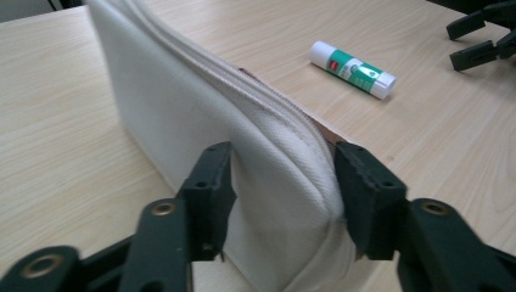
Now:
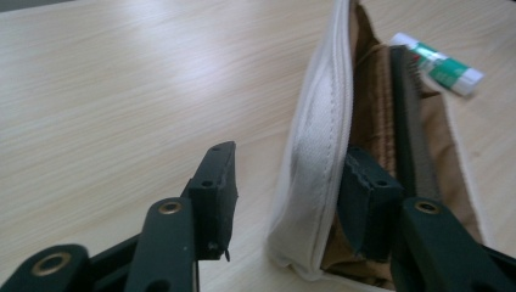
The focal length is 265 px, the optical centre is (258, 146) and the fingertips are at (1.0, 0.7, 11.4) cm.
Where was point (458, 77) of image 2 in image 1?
[373, 81]
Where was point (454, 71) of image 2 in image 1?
[369, 76]
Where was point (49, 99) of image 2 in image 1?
out of view
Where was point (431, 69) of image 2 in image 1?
[349, 76]
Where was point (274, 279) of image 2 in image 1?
out of view
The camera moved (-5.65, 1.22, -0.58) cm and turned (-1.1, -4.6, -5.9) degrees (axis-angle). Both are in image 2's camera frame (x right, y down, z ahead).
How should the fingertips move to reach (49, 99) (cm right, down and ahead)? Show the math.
Match in image 1: out of view, so can't triangulate
Depth by eye ≈ 24.0 cm
Right of the camera ≈ -19.1 cm
Down from the camera ≈ -4.3 cm
From the fingertips = (right, down, depth) − fingertips = (-19.1, -4.3, 24.0) − (1.0, 0.7, 11.4) = (-20.1, -5.0, 12.6) cm
Would the fingertips close on that exact spot? no
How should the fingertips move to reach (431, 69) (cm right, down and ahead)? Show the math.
Match in image 1: (349, 76)
Lens distortion: small
Without the rotation = (349, 76) rotated by (1.1, 4.6, 5.9) degrees = (381, 79)
Disparity in x = 381 − 431 = -50 px
Pixels from centre = 381 − 258 = 123 px
Depth = (focal length × move right − pixels from centre × move ahead) ÷ disparity = (265 × (-5.65) − 123 × (-0.58)) ÷ (-50) = (-1497.25 − (-71.34)) ÷ (-50) = -1425.91 ÷ (-50) = 28.5 cm
Right of the camera ≈ 18.8 cm
Down from the camera ≈ -8.3 cm
From the fingertips = (right, down, depth) − fingertips = (18.8, -8.3, 28.5) − (1.0, 0.7, 11.4) = (17.8, -9.0, 17.1) cm
Would the fingertips close on that exact spot? no
